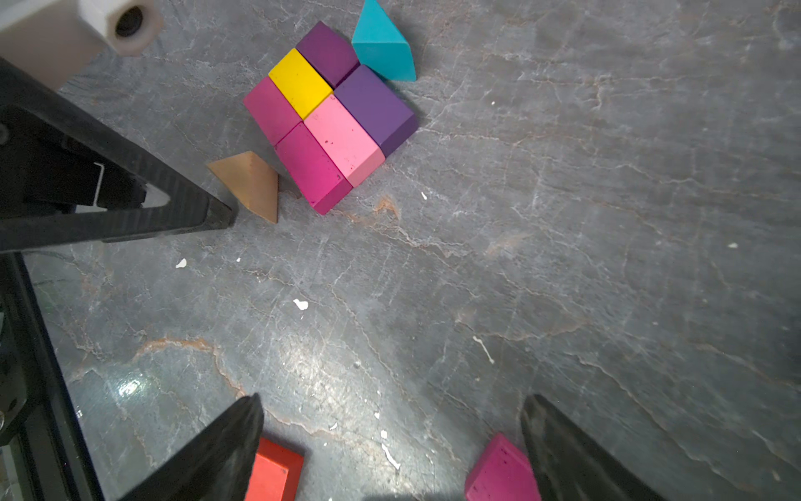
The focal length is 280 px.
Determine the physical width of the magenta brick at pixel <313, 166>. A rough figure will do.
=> about 0.03 meters
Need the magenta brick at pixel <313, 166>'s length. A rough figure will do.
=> about 0.06 meters
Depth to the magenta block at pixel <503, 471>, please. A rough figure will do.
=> about 0.12 meters
